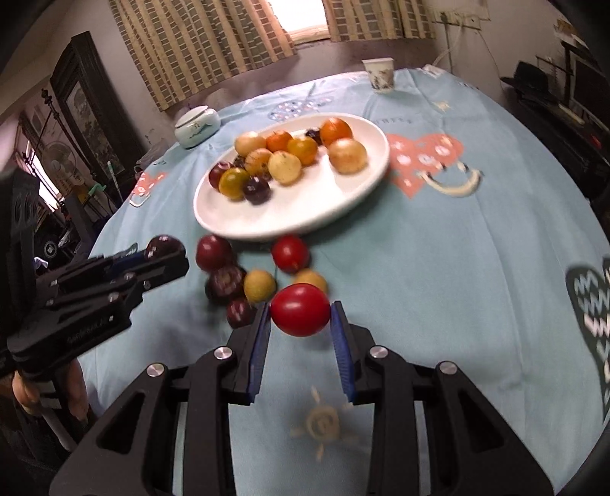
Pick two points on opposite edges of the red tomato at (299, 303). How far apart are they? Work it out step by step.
Real size ≈ 2.9 cm
Edge pixels: (299, 283), (299, 337)
Apparent size = 337 - 283 = 54 px
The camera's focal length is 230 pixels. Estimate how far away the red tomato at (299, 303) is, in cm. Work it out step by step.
Depth = focal length · real size / apparent size = 230 · 2.9 / 54 = 12.4 cm
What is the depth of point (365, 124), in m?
0.277
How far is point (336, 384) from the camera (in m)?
0.139
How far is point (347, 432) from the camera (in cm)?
11.5
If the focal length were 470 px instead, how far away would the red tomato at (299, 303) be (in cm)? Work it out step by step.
Depth = focal length · real size / apparent size = 470 · 2.9 / 54 = 25.2 cm
